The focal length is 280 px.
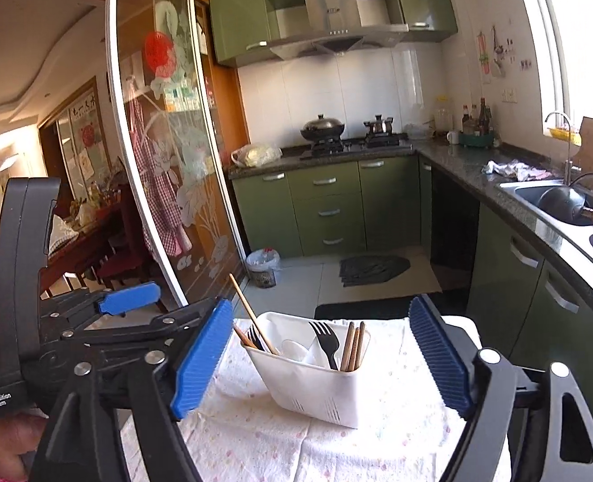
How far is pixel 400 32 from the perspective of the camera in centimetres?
132.3

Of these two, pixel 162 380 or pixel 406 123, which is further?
pixel 406 123

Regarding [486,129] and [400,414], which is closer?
[400,414]

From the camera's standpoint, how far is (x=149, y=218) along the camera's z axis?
1073mm

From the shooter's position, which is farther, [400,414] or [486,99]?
[486,99]

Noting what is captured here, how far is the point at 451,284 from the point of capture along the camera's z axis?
124.6 centimetres

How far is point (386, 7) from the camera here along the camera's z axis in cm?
153.3

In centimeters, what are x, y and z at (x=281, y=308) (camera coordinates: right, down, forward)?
(-10.0, 43.5, 174.5)

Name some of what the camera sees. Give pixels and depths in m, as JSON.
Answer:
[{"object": "chopsticks", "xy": [352, 352], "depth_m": 0.226}, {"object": "fork", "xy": [327, 341], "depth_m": 0.314}]

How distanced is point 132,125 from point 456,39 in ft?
7.040

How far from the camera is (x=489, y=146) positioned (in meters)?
1.350

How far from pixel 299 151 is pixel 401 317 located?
4.546 feet

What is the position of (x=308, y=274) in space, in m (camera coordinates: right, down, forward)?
(0.086, 0.245, 2.036)

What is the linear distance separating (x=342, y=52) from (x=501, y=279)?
1878mm

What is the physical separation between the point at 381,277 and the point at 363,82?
5.022ft

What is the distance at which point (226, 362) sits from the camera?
0.476 meters

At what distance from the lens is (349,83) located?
1.927m

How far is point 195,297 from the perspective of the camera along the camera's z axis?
1396 mm
